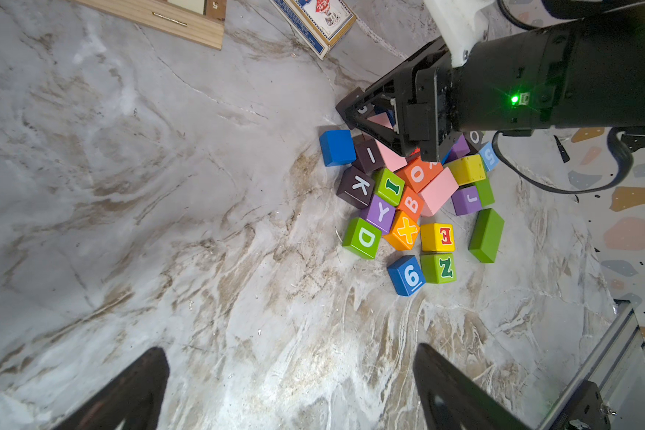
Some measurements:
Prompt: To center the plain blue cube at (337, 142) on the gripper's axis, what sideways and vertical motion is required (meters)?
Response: 0.045 m right / 0.041 m up

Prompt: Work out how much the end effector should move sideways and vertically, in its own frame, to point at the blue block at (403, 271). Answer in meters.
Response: 0.113 m right / 0.069 m down

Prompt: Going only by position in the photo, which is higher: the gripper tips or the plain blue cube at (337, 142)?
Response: the plain blue cube at (337, 142)

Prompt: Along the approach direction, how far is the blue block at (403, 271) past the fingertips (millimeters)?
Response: 137 mm

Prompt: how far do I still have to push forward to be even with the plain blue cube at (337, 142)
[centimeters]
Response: 18.2 cm

